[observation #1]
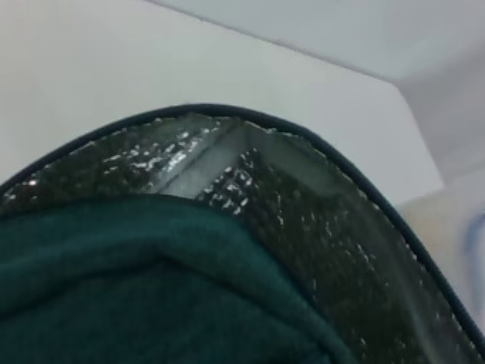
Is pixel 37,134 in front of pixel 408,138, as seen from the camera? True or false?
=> true
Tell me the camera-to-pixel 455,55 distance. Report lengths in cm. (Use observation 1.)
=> 92.6 cm
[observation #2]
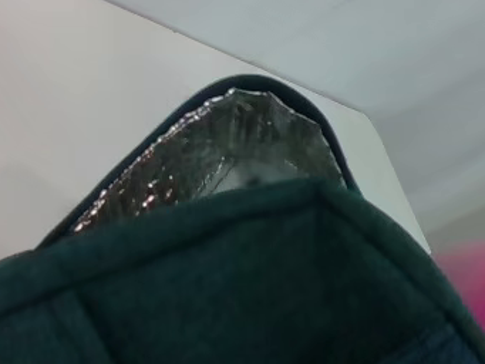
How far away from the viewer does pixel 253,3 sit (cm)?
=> 61.9 cm
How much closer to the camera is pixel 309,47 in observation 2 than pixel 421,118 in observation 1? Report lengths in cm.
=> 37.0 cm
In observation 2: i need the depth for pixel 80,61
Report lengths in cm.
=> 50.2 cm
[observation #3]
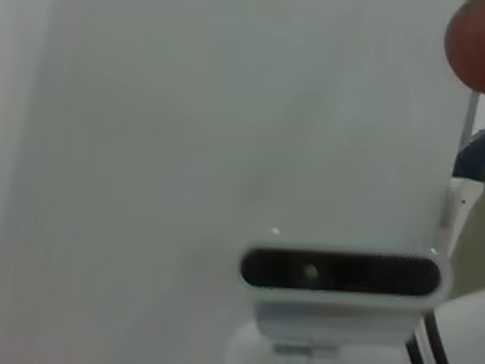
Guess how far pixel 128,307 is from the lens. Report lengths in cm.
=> 172.9 cm
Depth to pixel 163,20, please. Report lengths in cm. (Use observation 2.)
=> 60.0 cm
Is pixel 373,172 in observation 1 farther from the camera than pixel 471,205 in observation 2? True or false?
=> false
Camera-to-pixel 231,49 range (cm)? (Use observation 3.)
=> 173.8 cm
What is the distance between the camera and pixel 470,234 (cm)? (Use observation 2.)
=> 168.8 cm
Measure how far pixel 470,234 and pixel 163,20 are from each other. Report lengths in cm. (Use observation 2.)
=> 121.8 cm
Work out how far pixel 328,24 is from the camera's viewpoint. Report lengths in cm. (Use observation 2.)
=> 69.1 cm
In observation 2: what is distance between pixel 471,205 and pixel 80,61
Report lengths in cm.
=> 122.2 cm
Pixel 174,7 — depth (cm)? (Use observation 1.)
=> 60.8 cm
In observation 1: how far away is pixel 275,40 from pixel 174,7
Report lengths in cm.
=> 13.3 cm
